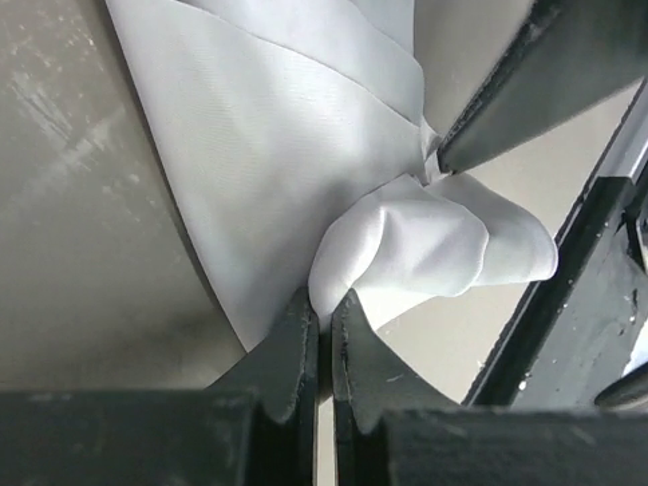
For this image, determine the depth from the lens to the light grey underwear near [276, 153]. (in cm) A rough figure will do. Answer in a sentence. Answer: The distance from the camera to the light grey underwear near [276, 153] is 13 cm.
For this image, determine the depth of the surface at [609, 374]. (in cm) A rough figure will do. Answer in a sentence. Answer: The distance from the camera to the surface at [609, 374] is 33 cm.
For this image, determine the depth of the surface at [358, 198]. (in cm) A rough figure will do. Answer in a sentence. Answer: The distance from the camera to the surface at [358, 198] is 15 cm.
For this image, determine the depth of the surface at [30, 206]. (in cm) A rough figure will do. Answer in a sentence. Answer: The distance from the camera to the surface at [30, 206] is 10 cm.
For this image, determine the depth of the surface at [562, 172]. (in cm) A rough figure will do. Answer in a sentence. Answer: The distance from the camera to the surface at [562, 172] is 26 cm.
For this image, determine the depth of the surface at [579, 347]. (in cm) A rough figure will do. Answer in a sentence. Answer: The distance from the camera to the surface at [579, 347] is 30 cm.
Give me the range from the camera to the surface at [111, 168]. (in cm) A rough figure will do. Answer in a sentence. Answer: Looking through the camera, the surface at [111, 168] is about 11 cm away.
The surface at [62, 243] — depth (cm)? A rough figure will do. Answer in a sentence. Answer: The z-distance from the camera to the surface at [62, 243] is 11 cm.
